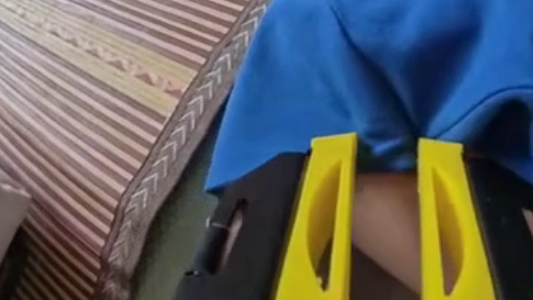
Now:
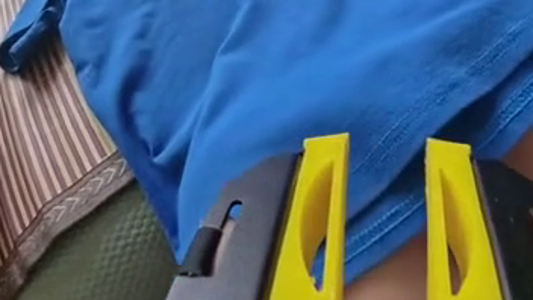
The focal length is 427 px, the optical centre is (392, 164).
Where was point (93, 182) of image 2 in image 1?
[165, 150]
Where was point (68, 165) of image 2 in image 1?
[126, 148]
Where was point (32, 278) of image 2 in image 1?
[138, 283]
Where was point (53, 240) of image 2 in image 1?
[148, 229]
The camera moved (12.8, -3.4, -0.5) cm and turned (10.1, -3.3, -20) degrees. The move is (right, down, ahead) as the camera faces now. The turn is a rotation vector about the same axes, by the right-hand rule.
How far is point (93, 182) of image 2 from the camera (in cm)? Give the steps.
In image 1: (165, 150)
Lens distortion: too large to triangulate
Estimated depth: about 37.4 cm
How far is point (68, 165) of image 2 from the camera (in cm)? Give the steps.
In image 1: (126, 148)
Lens distortion: too large to triangulate
Estimated depth: about 38.1 cm
